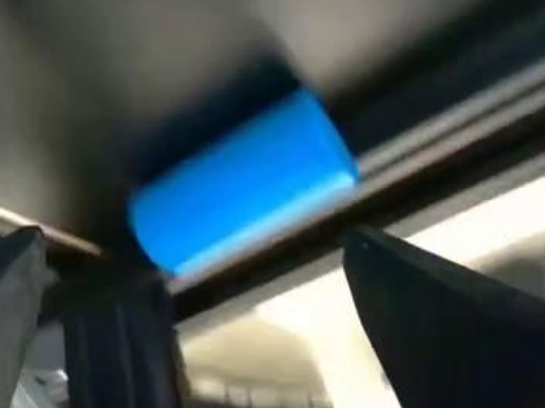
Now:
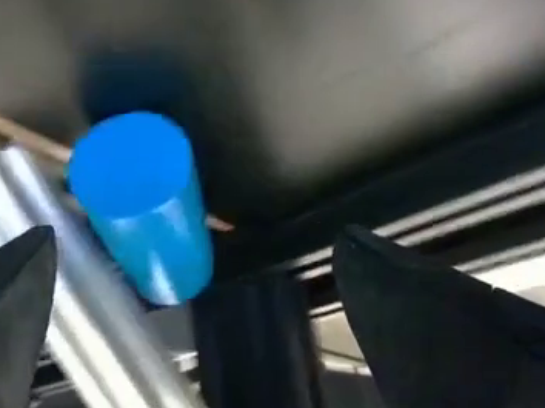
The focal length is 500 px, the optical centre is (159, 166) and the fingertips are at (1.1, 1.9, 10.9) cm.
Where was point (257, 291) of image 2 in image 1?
[122, 306]
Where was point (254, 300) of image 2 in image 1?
[121, 316]
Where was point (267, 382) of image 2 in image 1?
[130, 396]
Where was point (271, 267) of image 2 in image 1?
[134, 280]
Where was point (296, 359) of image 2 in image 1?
[157, 376]
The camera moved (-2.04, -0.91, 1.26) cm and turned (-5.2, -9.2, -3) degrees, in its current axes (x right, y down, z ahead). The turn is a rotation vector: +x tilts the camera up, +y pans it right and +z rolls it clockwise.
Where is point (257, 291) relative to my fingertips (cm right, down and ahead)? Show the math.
Match in image 1: (122, 306)
Lens distortion: small
With the camera's turn undone = (122, 306) rotated by (5.2, 9.2, 3) degrees = (196, 258)
Shift in x = 196 − 257 = -61 px
Pixels from centre = 196 − 159 = 37 px
Depth = (focal length × move right − pixels from centre × move ahead) ÷ shift = (500 × (-2.04) − 37 × 1.26) ÷ (-61) = (-1020 − 46.62) ÷ (-61) = -1066.62 ÷ (-61) = 17.5 cm
Right of the camera = (x − centre x) × depth ÷ focal length = (257 − 159) × 17.5 ÷ 500 = 3.4 cm
Down from the camera = (y − centre y) × depth ÷ focal length = (291 − 166) × 17.5 ÷ 500 = 4.4 cm
Offset = (right, down, depth) − fingertips = (3.4, 4.4, 17.5) − (1.1, 1.9, 10.9) = (2.3, 2.5, 6.6) cm
Between the fingers? no
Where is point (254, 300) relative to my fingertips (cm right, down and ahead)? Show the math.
Match in image 1: (121, 316)
Lens distortion: small
With the camera's turn undone = (121, 316) rotated by (5.2, 9.2, 3) degrees = (195, 268)
Shift in x = 195 − 254 = -59 px
Pixels from centre = 195 − 159 = 36 px
Depth = (focal length × move right − pixels from centre × move ahead) ÷ shift = (500 × (-2.04) − 36 × 1.26) ÷ (-59) = (-1020 − 45.36) ÷ (-59) = -1065.36 ÷ (-59) = 18.1 cm
Right of the camera = (x − centre x) × depth ÷ focal length = (254 − 159) × 18.1 ÷ 500 = 3.4 cm
Down from the camera = (y − centre y) × depth ÷ focal length = (300 − 166) × 18.1 ÷ 500 = 4.9 cm
Offset = (right, down, depth) − fingertips = (3.4, 4.9, 18.1) − (1.1, 1.9, 10.9) = (2.3, 3.0, 7.2) cm
Between the fingers? no
